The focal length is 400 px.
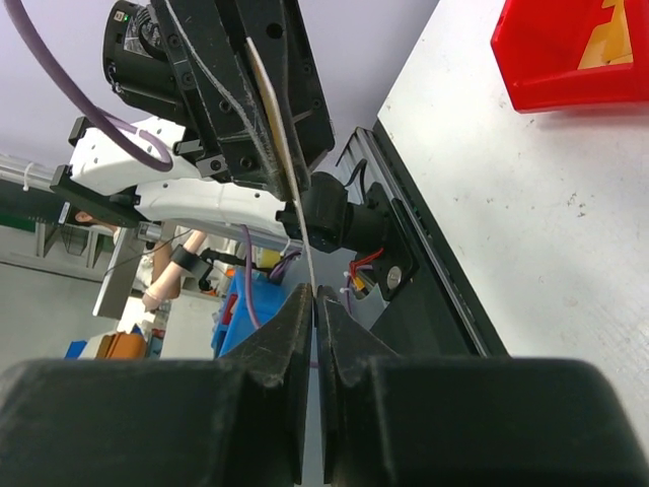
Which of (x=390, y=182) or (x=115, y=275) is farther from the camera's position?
(x=115, y=275)

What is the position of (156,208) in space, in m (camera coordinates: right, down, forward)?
(-0.208, -0.042, 0.500)

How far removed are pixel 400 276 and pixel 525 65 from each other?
0.257 metres

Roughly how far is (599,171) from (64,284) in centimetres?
307.5

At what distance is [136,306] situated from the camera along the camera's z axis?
2815 mm

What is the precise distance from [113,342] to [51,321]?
0.553 metres

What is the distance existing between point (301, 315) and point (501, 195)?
1.079ft

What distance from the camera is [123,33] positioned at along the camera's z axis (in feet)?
0.829

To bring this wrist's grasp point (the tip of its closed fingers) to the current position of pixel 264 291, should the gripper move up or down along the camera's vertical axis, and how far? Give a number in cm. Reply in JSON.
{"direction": "down", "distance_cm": 8.9}

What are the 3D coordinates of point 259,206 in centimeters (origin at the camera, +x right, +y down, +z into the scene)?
(-7.8, -4.4, 49.1)

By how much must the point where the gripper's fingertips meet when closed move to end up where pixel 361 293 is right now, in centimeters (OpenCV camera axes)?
(5.8, 5.4, 41.7)

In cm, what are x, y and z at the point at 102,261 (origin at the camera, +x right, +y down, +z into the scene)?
(-152.0, 13.3, 274.7)

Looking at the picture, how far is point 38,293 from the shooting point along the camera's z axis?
255.8 centimetres

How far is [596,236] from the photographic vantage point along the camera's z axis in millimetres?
281

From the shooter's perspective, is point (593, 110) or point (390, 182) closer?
point (593, 110)

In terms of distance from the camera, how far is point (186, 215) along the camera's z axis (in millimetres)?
512

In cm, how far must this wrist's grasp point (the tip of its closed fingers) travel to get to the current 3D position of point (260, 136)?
6.5

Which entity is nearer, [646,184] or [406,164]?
[646,184]

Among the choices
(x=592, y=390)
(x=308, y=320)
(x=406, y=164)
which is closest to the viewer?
(x=592, y=390)

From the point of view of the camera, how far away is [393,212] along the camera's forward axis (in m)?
0.545

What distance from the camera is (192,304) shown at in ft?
9.237

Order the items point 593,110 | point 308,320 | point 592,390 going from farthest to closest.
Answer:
point 593,110 → point 308,320 → point 592,390

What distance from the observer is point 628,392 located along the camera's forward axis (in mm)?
238

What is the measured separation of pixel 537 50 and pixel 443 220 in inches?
7.43

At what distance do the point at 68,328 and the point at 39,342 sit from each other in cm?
17.2

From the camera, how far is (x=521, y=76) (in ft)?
1.075

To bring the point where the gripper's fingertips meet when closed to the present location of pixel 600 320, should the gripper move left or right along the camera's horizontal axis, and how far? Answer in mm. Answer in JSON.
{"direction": "right", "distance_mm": 189}
